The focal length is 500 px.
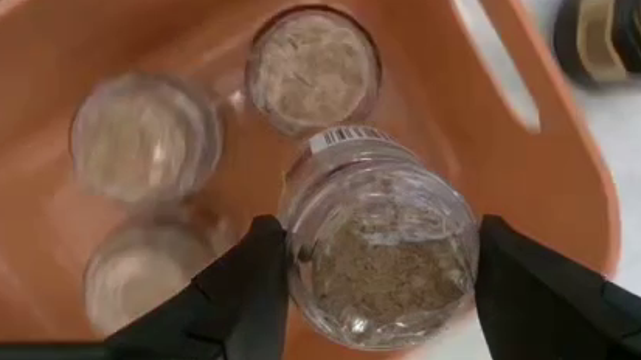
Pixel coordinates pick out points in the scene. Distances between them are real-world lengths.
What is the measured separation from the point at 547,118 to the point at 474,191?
66mm

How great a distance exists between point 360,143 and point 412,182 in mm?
24

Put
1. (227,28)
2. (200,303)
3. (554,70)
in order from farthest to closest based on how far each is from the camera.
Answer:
(227,28), (554,70), (200,303)

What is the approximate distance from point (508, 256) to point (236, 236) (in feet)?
0.447

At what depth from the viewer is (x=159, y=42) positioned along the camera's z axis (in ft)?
0.567

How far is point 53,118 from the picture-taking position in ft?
0.595

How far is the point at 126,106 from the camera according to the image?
13.3 centimetres

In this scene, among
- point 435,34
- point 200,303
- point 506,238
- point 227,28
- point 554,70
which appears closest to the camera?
point 200,303

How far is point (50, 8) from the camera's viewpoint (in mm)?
116

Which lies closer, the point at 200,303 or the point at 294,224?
the point at 200,303

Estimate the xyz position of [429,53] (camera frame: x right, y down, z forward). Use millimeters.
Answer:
(38, -44, 173)

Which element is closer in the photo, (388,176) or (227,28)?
(388,176)

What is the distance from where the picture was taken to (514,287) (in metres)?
0.082

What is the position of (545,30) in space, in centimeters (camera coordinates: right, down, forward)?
(9.3, -6.2, 20.1)

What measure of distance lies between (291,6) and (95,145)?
90 millimetres

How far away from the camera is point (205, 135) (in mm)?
147

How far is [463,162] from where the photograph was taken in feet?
0.645

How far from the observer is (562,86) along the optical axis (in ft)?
0.410

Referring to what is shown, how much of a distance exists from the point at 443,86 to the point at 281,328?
0.388ft

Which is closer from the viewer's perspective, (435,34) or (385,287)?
(385,287)

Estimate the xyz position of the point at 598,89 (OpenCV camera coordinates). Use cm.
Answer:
(11.3, -3.7, 19.9)

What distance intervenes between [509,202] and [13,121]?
170 millimetres

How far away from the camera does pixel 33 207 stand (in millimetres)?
195
